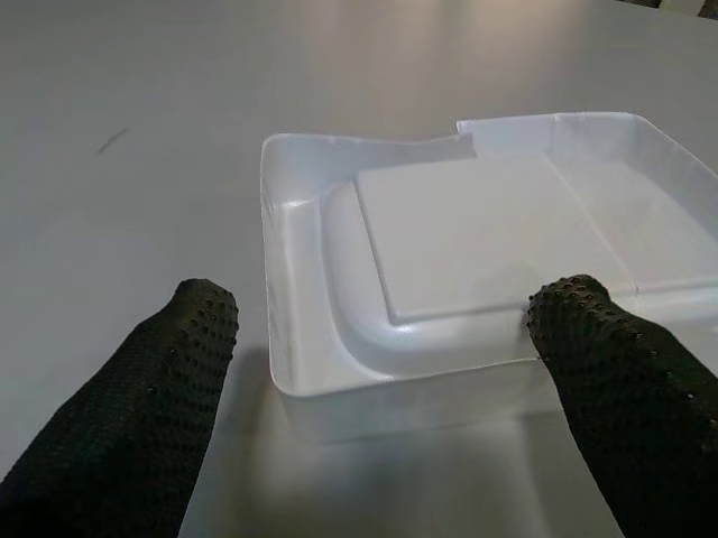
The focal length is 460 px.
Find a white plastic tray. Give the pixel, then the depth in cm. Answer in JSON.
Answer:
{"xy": [482, 234], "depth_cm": 12.2}

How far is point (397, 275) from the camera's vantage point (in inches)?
4.41

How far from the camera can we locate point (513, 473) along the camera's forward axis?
104 millimetres

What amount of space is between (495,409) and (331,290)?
0.160 ft

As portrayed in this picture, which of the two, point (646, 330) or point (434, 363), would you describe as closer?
point (646, 330)

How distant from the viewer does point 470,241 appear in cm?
12.0

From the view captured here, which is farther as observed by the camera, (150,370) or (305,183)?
(305,183)

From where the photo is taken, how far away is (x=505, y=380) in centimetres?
9.3

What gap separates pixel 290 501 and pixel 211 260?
80 mm

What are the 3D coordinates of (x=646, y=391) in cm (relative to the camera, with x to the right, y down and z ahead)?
(4.2, 1.9, 6.5)

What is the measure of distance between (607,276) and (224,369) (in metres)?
0.095

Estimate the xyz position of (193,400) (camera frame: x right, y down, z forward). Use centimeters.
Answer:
(-2.6, 2.2, 7.3)

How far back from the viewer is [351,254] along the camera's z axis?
120 millimetres

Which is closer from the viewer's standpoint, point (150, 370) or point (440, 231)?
point (150, 370)

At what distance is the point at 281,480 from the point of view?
0.102 metres

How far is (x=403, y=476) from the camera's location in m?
0.104

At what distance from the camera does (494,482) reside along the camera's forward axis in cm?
10.3

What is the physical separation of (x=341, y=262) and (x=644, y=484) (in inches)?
3.08
